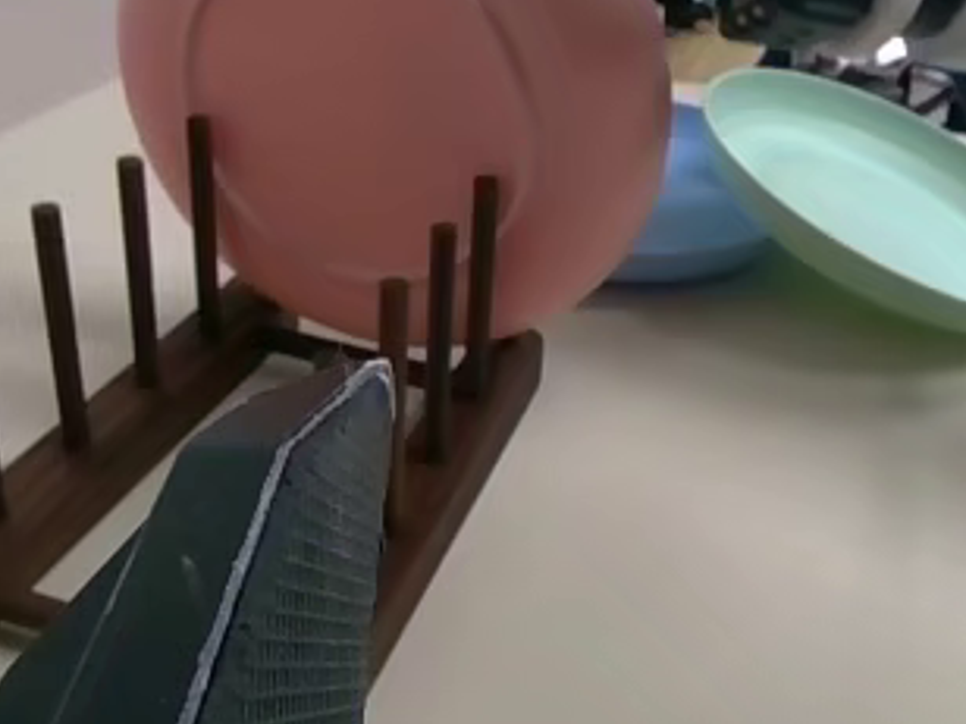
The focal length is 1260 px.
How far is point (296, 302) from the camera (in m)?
0.425
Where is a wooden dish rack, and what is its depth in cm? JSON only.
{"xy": [139, 449], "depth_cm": 37.6}
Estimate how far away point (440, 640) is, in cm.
33.3
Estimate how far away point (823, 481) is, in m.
0.416
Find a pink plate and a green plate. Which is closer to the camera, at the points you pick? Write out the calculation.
Pink plate: at (381, 54), depth ≈ 37.0 cm
Green plate: at (892, 192), depth ≈ 62.8 cm
Depths: 37.0 < 62.8
Closer to the camera: pink plate
